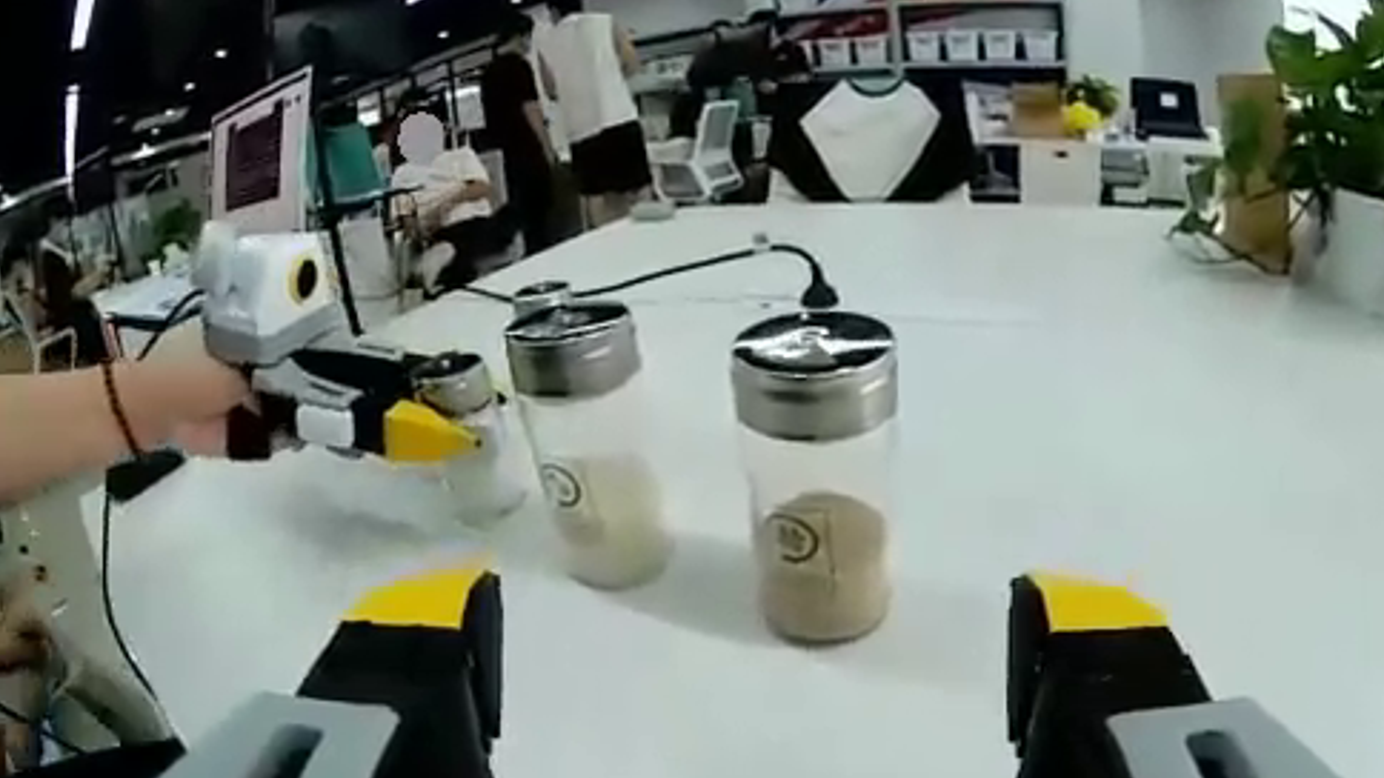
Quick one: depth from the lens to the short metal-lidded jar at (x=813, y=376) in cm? 17.2 cm.
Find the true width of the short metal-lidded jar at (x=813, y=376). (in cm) 4.6 cm.
